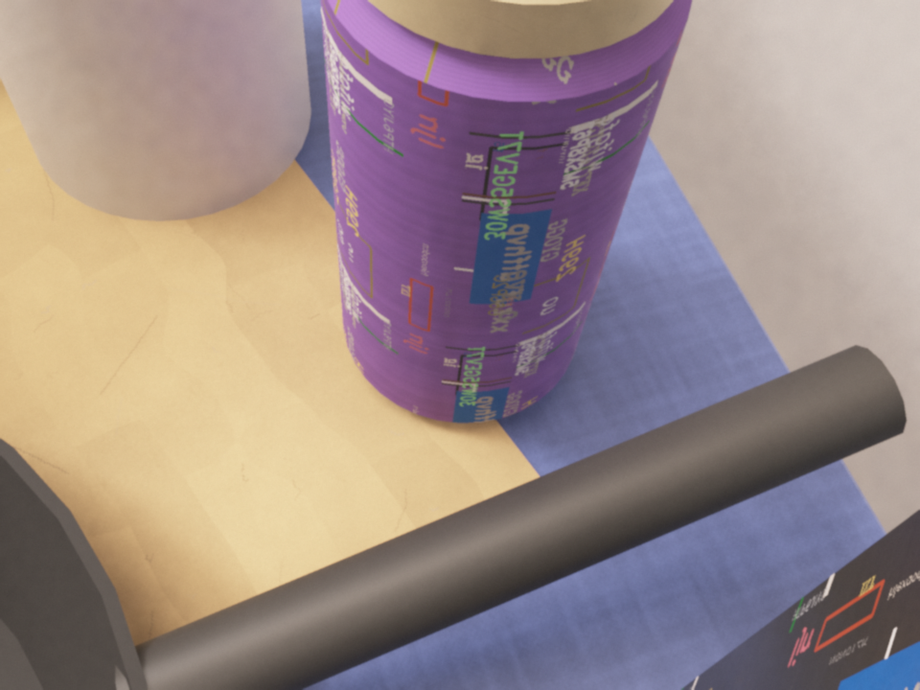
The spot at column 909, row 584 has a depth from the camera of 3.6 inches.
The camera is separated from the spot at column 610, row 197 by 8.0 inches.
The distance between the lens and the spot at column 231, row 185 is 11.9 inches.
Out of the spot at column 536, row 87 and the spot at column 779, row 371, closest to the camera is the spot at column 536, row 87.
Looking through the camera, the spot at column 881, row 534 is about 10.7 inches away.
In this image, the depth of the spot at column 520, row 523 is roughly 8.0 inches.
